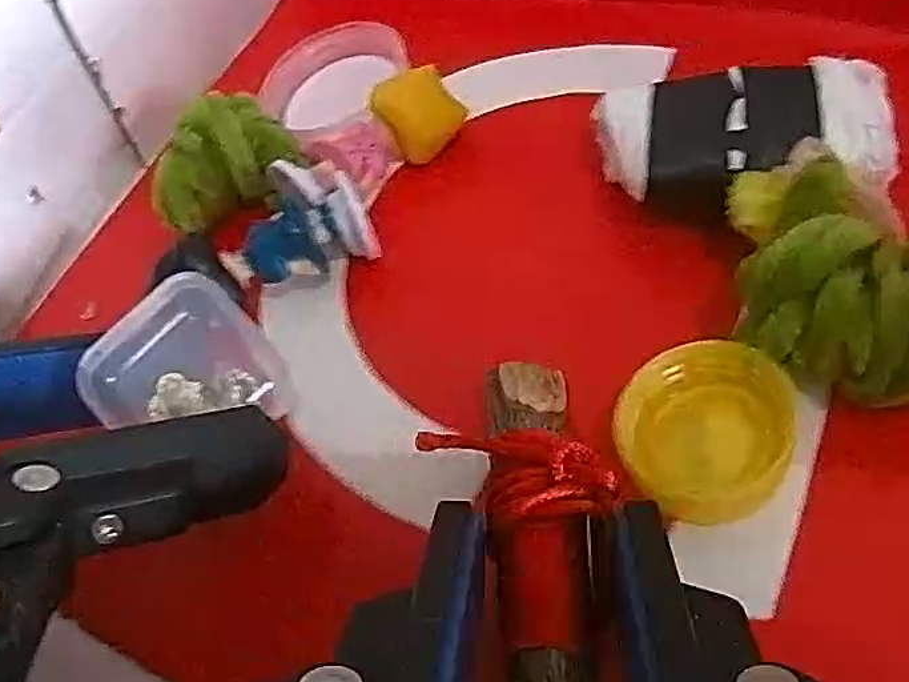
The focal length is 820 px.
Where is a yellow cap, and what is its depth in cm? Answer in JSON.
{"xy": [706, 426], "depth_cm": 13.6}
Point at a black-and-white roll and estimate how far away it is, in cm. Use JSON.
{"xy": [676, 144], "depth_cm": 16.2}
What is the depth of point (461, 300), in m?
0.17
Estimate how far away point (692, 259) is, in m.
0.17
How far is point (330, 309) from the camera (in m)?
0.17
